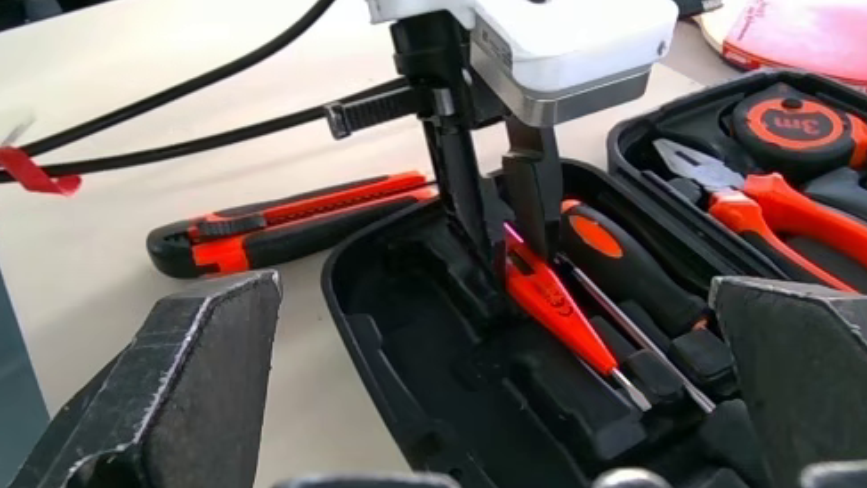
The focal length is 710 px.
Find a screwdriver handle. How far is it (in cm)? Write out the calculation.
Location: (599, 246)
Edge pixels: (605, 292), (645, 249)
Span in the image = √((645 − 605)² + (292 − 249)²) = 59 px
Real span ≈ 2.3 cm
Depth = focal length × real span / span in the image = 710 × 2.3 / 59 = 27.7 cm
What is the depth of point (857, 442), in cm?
6.9
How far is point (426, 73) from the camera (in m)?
0.227
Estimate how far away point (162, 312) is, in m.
0.075
